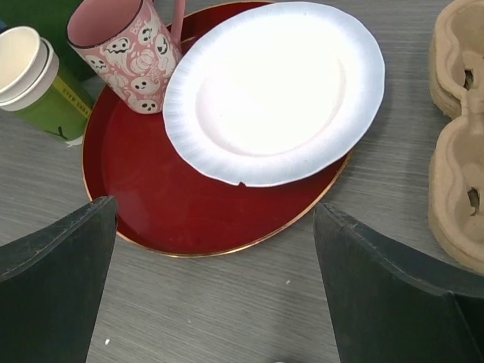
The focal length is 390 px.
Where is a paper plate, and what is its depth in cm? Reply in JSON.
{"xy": [275, 94], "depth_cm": 38.7}
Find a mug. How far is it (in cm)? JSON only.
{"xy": [122, 4], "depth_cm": 38.9}
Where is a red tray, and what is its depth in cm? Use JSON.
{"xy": [177, 212], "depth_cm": 38.3}
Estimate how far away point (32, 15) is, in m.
0.439
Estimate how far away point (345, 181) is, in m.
0.343
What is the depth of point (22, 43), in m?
0.391
